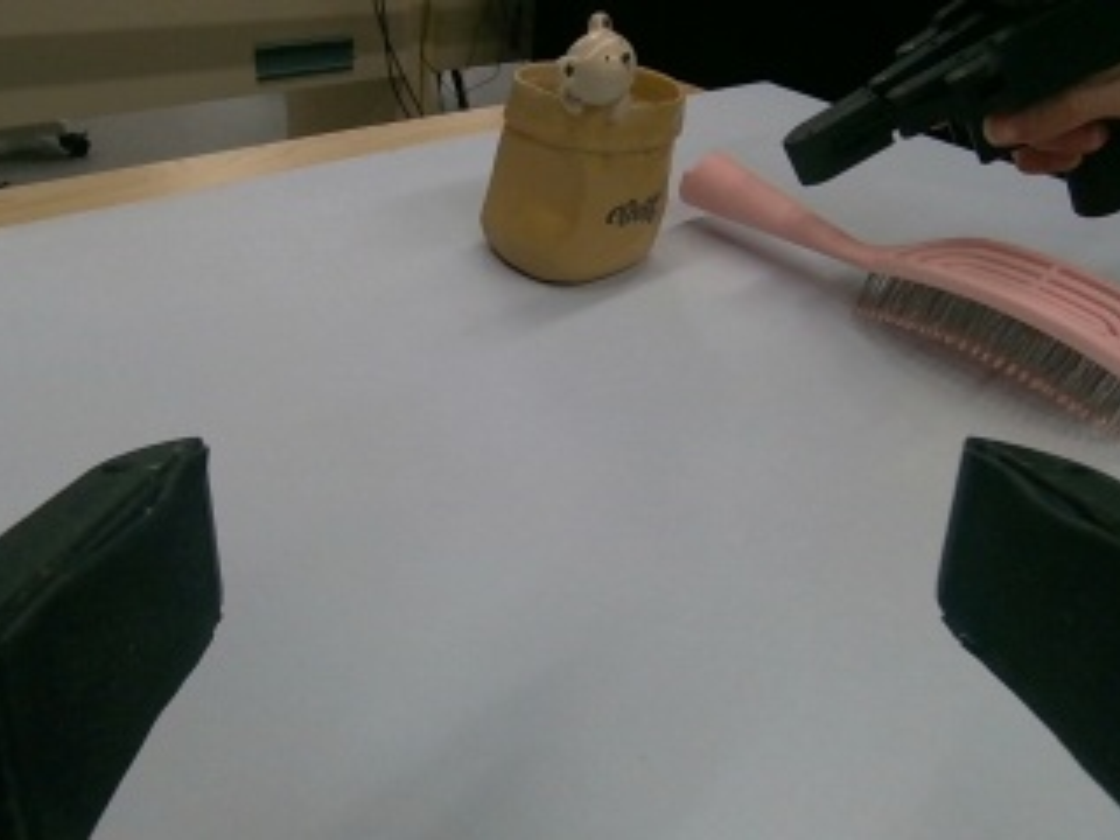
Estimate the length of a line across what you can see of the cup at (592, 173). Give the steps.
Actual size ≈ 7.5 cm
Endpoints: (498, 156), (667, 187)
Size in the image = √((667 − 498)² + (187 − 156)²) = 172 px
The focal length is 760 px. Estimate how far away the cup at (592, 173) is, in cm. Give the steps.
Distance from the camera = focal length × actual size ÷ size in the image = 760 × 7.5 ÷ 172 = 33.1 cm
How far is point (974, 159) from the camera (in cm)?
55.0
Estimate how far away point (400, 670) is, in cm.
17.9
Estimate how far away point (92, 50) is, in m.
1.238
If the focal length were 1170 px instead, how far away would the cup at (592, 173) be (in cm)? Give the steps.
Distance from the camera = focal length × actual size ÷ size in the image = 1170 × 7.5 ÷ 172 = 51.0 cm
